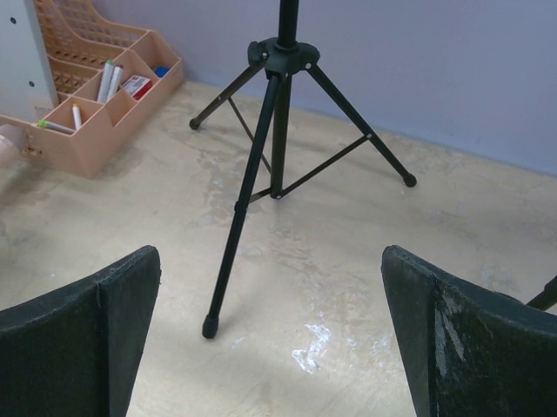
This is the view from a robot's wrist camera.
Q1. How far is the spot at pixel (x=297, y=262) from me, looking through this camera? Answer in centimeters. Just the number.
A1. 51.8

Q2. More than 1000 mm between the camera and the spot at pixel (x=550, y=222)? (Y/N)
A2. N

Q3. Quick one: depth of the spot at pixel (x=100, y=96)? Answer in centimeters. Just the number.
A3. 63.6

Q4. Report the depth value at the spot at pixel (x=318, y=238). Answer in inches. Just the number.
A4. 21.5

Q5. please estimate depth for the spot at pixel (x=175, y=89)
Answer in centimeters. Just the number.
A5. 76.9

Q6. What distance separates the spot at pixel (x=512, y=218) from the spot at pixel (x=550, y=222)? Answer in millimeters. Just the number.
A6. 59

